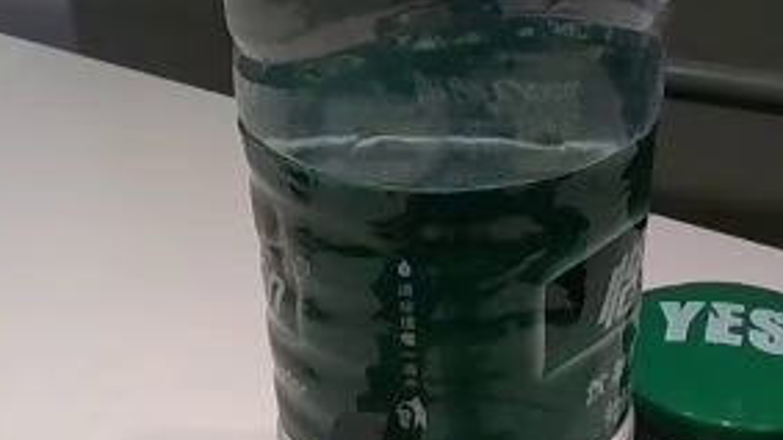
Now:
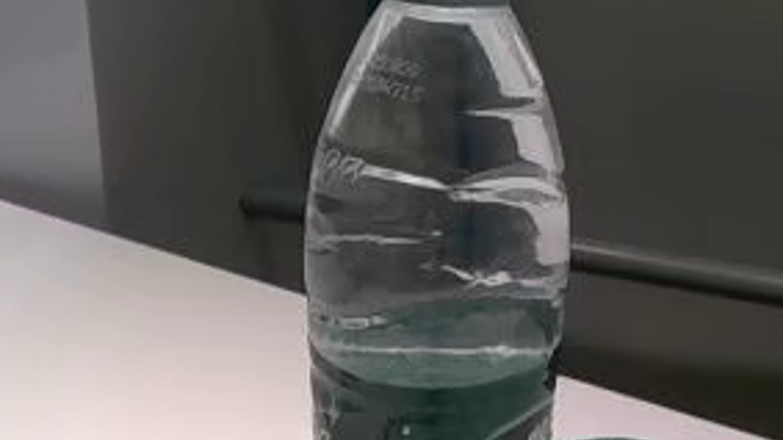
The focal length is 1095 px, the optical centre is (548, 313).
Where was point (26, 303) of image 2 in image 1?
out of view
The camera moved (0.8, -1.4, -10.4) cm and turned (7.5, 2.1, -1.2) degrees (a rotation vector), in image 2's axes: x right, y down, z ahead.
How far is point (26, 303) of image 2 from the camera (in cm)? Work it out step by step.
Match in image 1: out of view, so can't triangulate
Depth ≈ 54.3 cm
